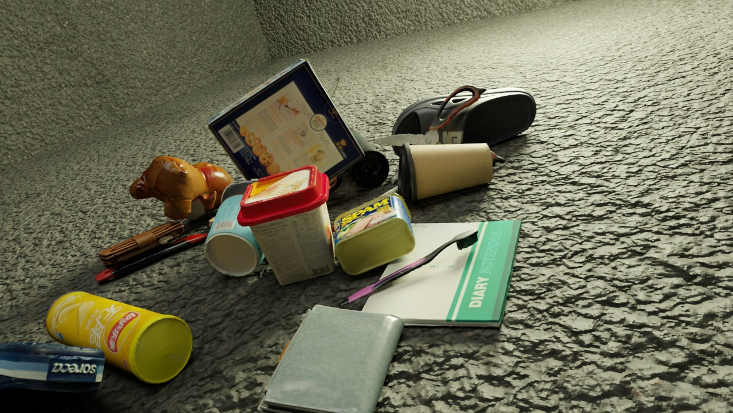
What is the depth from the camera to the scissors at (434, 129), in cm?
87.5
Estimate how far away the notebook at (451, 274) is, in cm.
61.1
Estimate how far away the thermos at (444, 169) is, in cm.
79.8
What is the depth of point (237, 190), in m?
0.947
